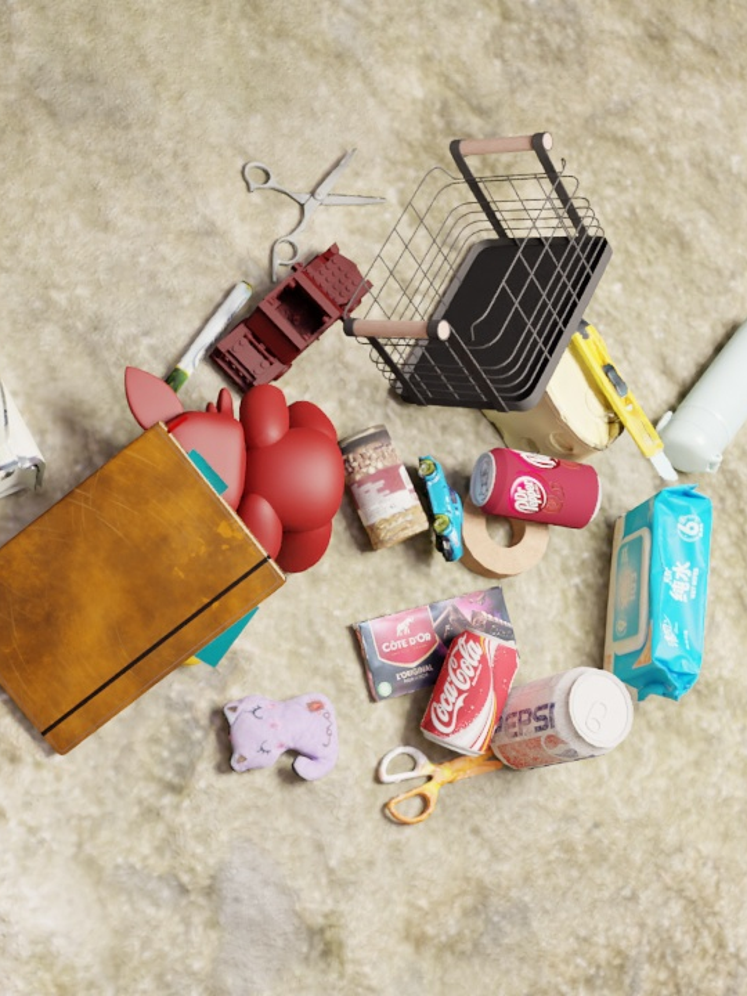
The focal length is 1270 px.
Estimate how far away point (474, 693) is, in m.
1.11
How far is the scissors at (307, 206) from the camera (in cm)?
122.8
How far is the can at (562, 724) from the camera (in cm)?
113.4
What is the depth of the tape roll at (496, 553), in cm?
122.1
